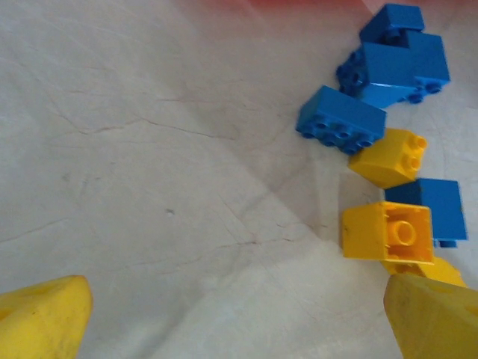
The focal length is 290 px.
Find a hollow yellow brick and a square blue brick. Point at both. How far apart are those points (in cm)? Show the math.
Hollow yellow brick: at (390, 164), depth ≈ 18.6 cm
Square blue brick: at (376, 75), depth ≈ 19.3 cm
Gap in the image plane ≈ 6.0 cm
Depth gap = 19.3 - 18.6 = 0.7 cm
Total distance = sqrt(gap in the image plane^2 + depth gap^2) = sqrt(6.0^2 + 0.7^2) = 6.0 cm
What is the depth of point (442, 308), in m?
0.07
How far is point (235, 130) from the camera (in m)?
0.19
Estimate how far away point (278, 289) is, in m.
0.18
